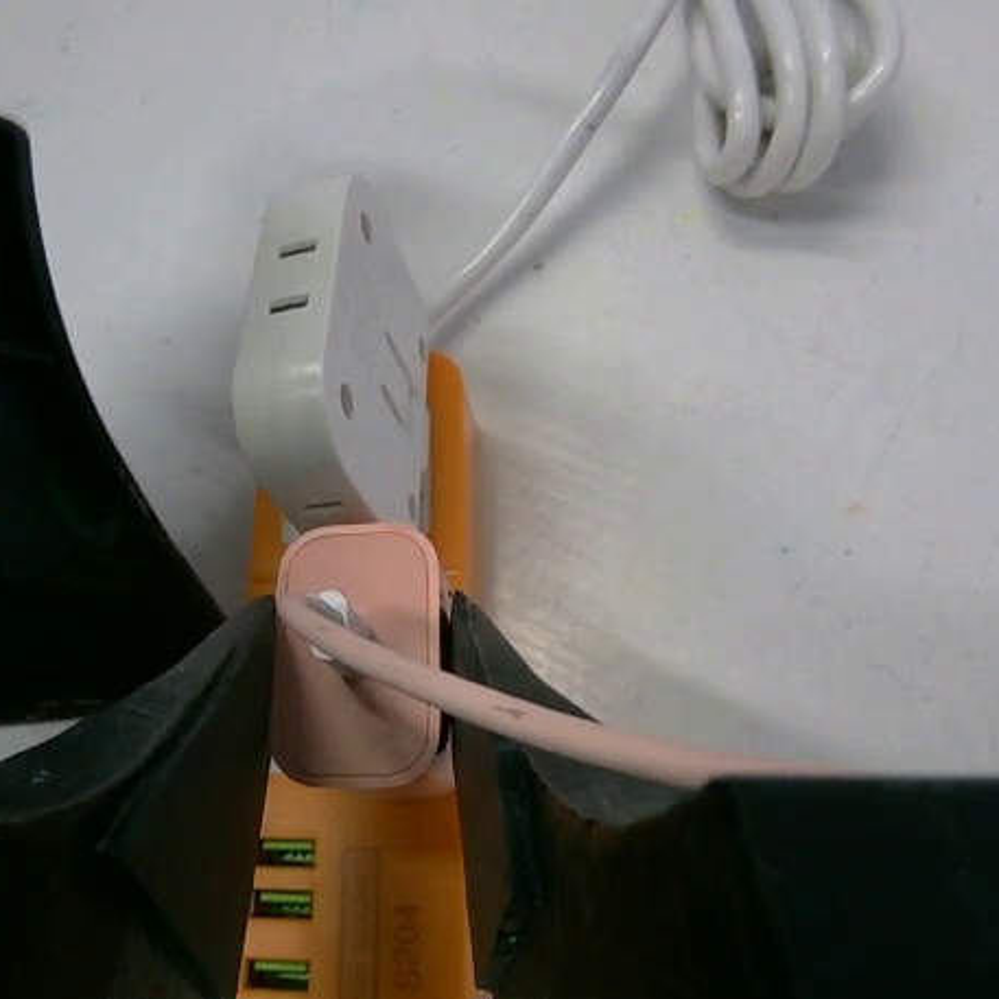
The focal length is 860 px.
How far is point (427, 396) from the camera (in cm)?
18.3
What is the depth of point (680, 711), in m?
0.185
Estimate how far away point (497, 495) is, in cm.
21.1
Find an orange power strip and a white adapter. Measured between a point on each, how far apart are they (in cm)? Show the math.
Orange power strip: at (359, 956), depth ≈ 15.5 cm
White adapter: at (335, 348), depth ≈ 13.9 cm
Gap in the image plane ≈ 10.7 cm
Depth gap = 15.5 - 13.9 = 1.6 cm
Distance = √(gap in the image plane² + depth gap²) = √(10.7² + 1.6²) = 10.8 cm
